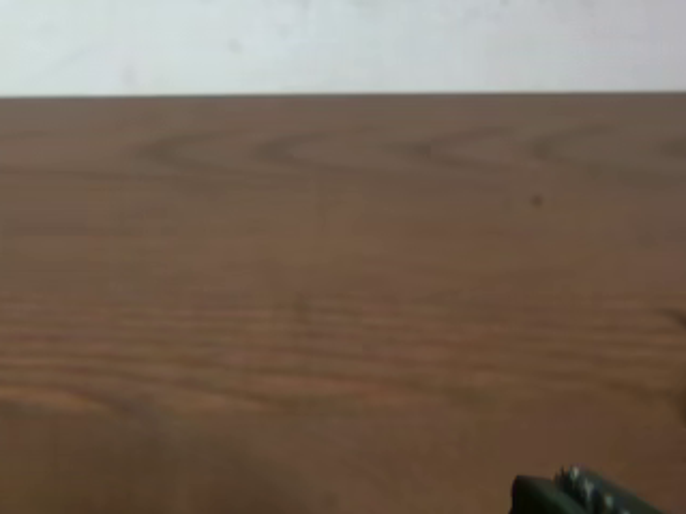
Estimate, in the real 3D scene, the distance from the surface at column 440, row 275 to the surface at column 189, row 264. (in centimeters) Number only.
14.6

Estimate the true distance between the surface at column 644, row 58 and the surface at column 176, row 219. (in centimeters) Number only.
44.1

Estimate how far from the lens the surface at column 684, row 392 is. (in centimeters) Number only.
36.2

